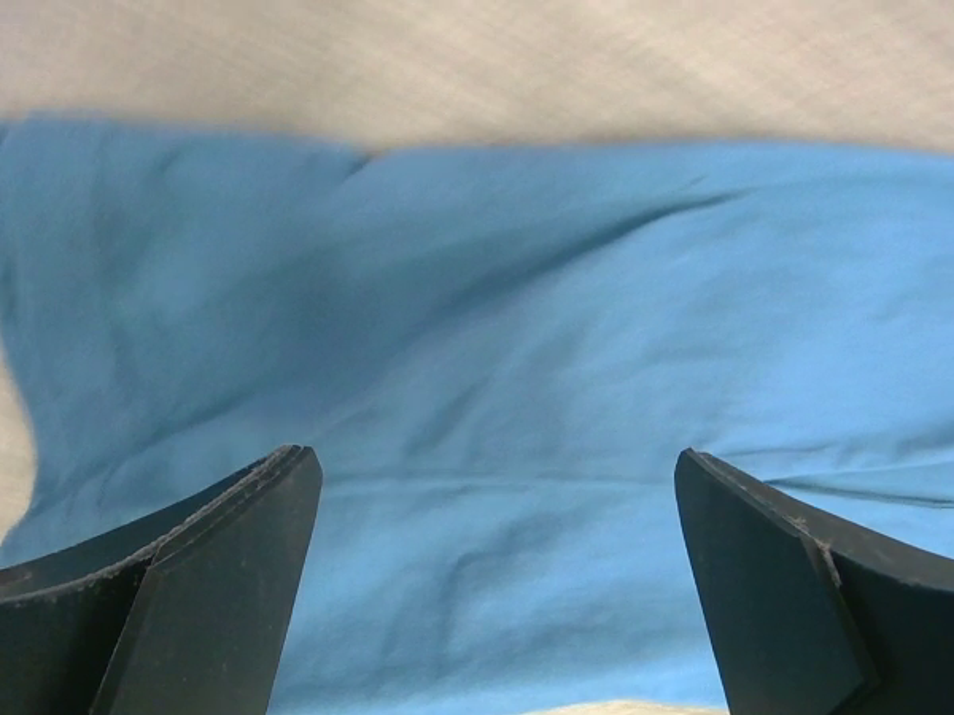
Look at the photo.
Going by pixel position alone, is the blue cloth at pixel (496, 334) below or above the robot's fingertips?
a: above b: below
a
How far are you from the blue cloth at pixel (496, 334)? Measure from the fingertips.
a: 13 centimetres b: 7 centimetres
b
